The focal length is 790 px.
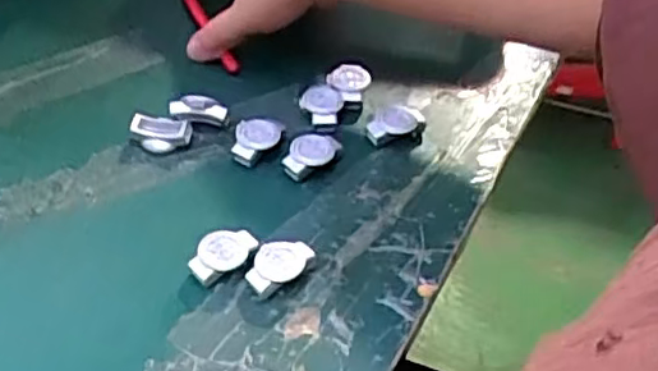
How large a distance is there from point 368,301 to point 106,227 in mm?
148

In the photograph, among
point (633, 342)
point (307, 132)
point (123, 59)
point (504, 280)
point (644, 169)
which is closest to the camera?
point (633, 342)

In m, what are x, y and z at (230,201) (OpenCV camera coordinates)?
(-0.055, 0.009, 0.438)

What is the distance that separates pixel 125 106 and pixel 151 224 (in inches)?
4.07

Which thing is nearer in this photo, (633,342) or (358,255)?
(633,342)

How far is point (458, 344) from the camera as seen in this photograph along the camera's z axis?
4.140 ft

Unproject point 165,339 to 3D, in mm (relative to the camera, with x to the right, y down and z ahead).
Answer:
(-80, 75, 381)

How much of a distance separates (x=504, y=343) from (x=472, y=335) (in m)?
0.05

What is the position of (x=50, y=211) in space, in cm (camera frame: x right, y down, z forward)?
(-15.5, 1.5, 43.4)

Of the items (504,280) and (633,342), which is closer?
(633,342)

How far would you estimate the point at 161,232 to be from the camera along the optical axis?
1.387ft

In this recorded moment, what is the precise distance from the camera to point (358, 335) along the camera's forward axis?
1.272 ft

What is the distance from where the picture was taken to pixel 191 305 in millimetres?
396

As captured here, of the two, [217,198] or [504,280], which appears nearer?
[217,198]

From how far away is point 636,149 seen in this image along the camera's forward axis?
14.13 inches

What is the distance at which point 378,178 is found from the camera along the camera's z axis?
0.47 meters

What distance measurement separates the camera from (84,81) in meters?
0.52

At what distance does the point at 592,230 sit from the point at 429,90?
0.99 meters

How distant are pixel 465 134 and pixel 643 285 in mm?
281

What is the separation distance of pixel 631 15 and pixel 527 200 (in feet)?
3.49

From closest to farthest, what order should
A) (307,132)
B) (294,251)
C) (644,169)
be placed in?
(644,169) → (294,251) → (307,132)

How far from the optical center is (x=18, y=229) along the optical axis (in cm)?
42.6

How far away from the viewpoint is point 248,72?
1.733 ft
